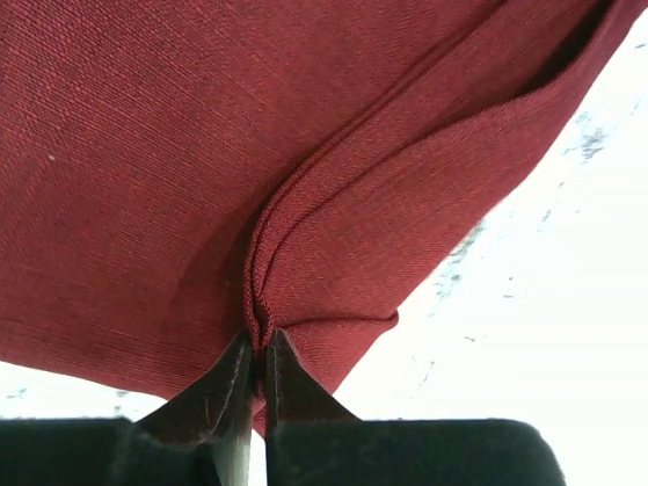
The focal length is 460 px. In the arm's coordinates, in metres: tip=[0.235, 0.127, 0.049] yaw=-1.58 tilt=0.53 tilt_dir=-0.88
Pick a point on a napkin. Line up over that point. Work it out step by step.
Napkin: at (115, 197)
Where the gripper would land: (243, 314)
Offset right in the image ≈ -0.034 m
Offset up in the image ≈ 0.046 m
Image right, in the arm's axes = (cos(yaw), sin(yaw)) = (cos(-1.58), sin(-1.58)) = (-0.009, -1.000)
Image up, in the arm's axes = (-sin(yaw), cos(yaw)) = (1.000, -0.009)
Move = offset right × image right + offset up × image up = -0.034 × (-0.009, -1.000) + 0.046 × (1.000, -0.009) = (0.046, 0.034) m
Target = tip + move = (0.235, 0.127) + (0.046, 0.034) = (0.281, 0.161) m
Length of the move = √(0.046² + 0.034²) = 0.057 m
Lined up already (within 0.02 m)? 0.057 ≥ 0.02, so no
